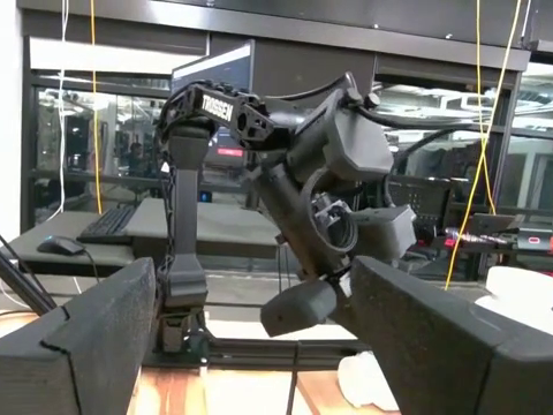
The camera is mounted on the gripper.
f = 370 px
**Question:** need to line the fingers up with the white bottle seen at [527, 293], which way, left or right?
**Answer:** right

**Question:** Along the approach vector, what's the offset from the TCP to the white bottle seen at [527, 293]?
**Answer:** approx. 6.5 in

